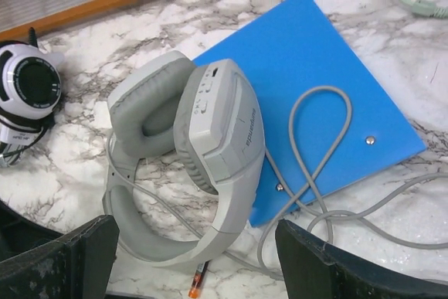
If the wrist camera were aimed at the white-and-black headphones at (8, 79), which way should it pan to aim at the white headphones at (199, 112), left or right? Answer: right
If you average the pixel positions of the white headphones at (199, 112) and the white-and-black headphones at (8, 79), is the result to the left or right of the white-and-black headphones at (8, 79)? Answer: right
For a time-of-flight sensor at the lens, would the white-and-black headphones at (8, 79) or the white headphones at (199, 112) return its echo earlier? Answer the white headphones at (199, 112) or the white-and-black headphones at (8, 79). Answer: the white headphones
